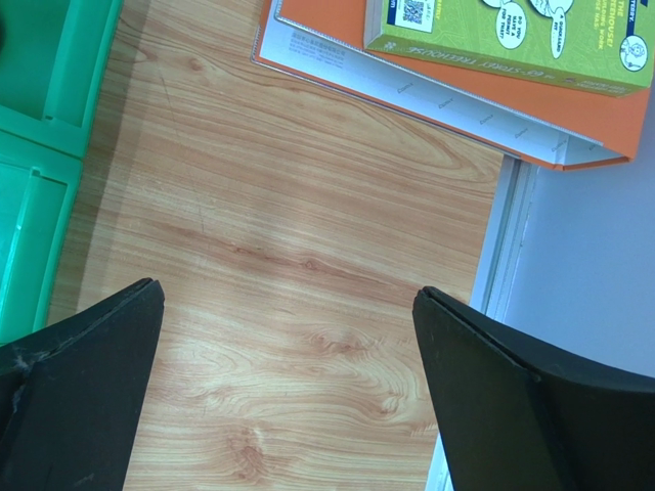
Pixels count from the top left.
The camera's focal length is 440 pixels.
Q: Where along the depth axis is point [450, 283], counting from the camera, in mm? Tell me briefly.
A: Relative to the camera, point [450, 283] sits at a depth of 373 millimeters.
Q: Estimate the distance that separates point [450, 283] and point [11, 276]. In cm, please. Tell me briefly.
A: The Euclidean distance from point [450, 283] to point [11, 276] measures 30.9 centimeters.
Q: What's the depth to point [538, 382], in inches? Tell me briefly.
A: Point [538, 382] lies at roughly 3.1 inches from the camera.
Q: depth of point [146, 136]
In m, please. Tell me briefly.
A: Point [146, 136] has a depth from the camera of 0.279 meters.
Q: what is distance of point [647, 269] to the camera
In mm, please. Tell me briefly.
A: Along the camera's viewing axis, point [647, 269] is 333 millimeters out.
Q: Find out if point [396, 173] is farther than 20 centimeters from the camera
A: yes
